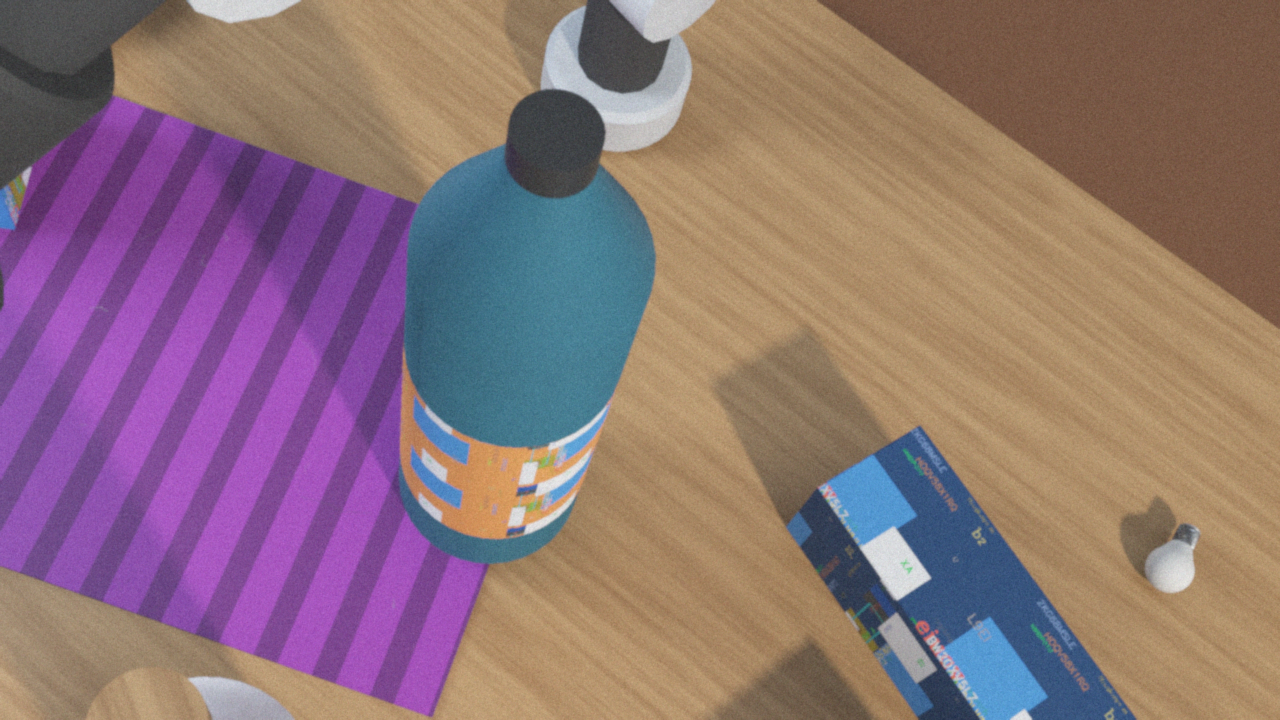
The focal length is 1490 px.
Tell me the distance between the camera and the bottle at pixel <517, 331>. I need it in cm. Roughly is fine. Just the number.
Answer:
50
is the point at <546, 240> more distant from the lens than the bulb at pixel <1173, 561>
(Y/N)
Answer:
N
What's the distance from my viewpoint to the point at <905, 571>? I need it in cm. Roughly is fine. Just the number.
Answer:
68
